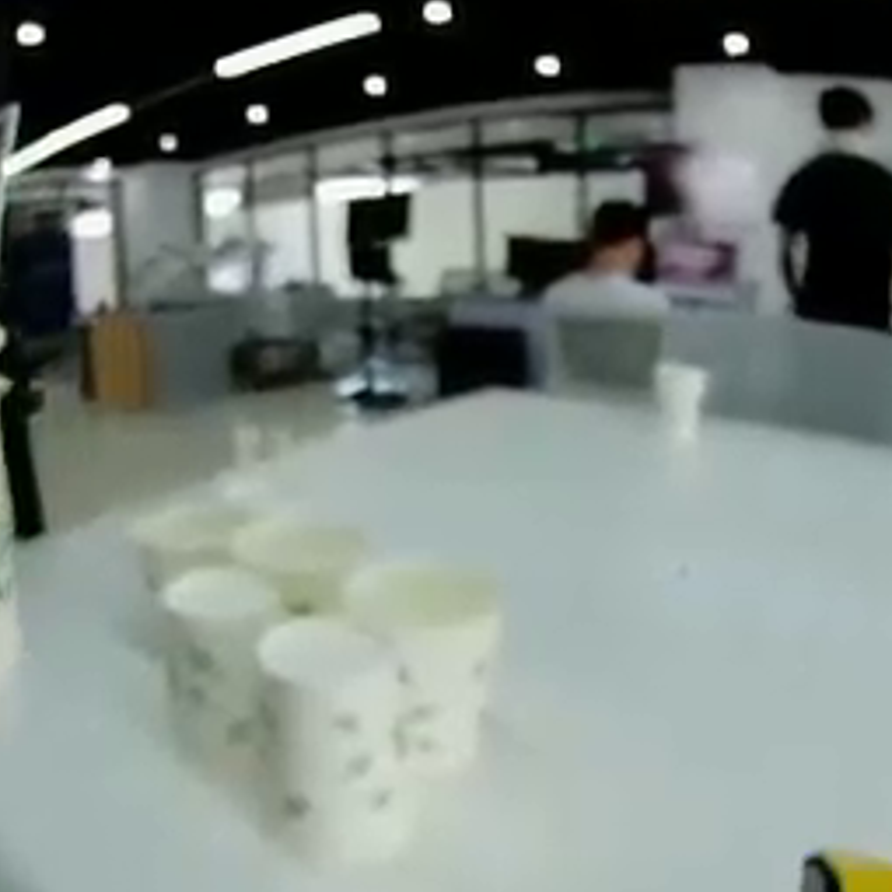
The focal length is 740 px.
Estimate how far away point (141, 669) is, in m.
0.42
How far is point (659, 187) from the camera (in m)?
2.67
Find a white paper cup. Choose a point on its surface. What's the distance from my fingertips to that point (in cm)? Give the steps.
Where the fingertips would meet: pixel (422, 833), depth ≈ 12.8 cm
White paper cup: pixel (341, 799), depth ≈ 27.0 cm
Ahead = object depth − fingertip depth = 27.0 − 12.8 = 14.2 cm
Right of the fingertips ≈ -1.9 cm
Down from the fingertips ≈ 4.7 cm
Total distance = √(ahead² + right² + down²) = √(14.2² + (-1.9)² + 4.7²) = 15.1 cm
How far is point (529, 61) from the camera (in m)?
4.44
